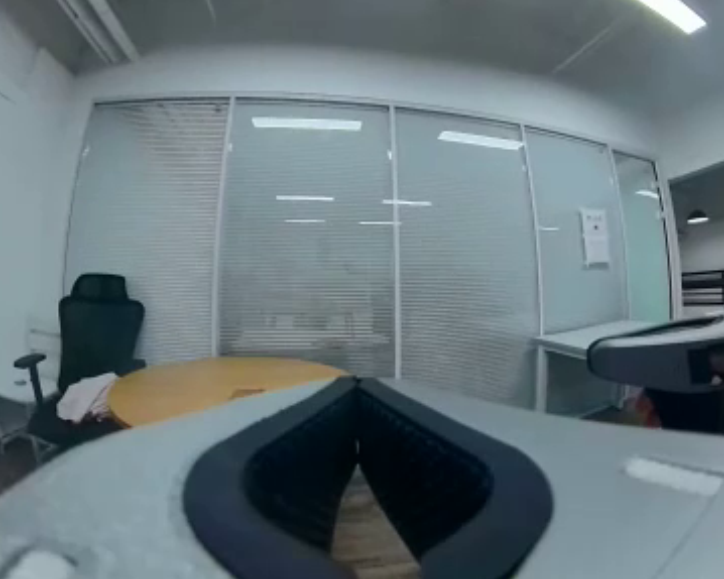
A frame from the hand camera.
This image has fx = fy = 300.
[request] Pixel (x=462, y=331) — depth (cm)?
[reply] 202.6 centimeters
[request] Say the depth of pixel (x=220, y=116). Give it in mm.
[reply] 1707 millimeters
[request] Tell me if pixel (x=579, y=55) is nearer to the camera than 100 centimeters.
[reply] no
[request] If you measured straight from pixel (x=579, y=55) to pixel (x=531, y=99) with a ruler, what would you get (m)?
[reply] 0.730 meters
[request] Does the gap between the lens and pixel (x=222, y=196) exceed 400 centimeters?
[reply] no
